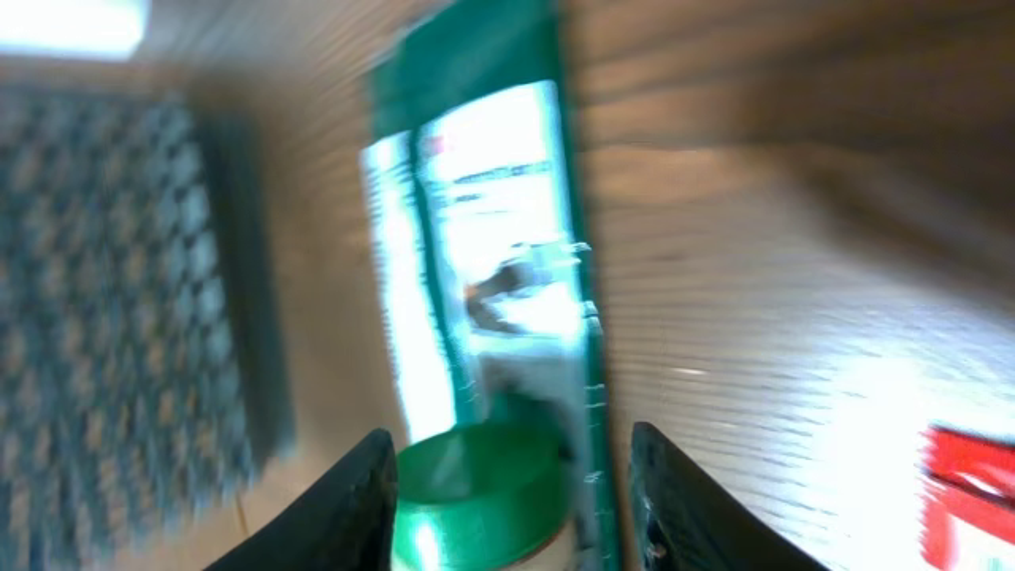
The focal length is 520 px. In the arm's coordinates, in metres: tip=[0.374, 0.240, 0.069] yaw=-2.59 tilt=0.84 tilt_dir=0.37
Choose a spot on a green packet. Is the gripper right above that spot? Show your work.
Green packet: pixel (470, 172)
Going straight down, the gripper lands at: (709, 352)
Gap right in the picture ≈ -0.097 m
Gap up in the picture ≈ 0.045 m
Picture right, in the arm's axes = (cos(yaw), sin(yaw)) = (cos(-2.59), sin(-2.59)) = (-0.852, -0.524)
Picture up, in the arm's axes = (-sin(yaw), cos(yaw)) = (0.524, -0.852)
Move = gap right × picture right + gap up × picture up = -0.097 × (-0.852, -0.524) + 0.045 × (0.524, -0.852) = (0.106, 0.012) m
Target = tip + move = (0.374, 0.240) + (0.106, 0.012) = (0.480, 0.252) m
Distance to move = √(0.106² + 0.012²) = 0.107 m
Lined up (within 0.02 m)? 0.107 ≥ 0.02, so no
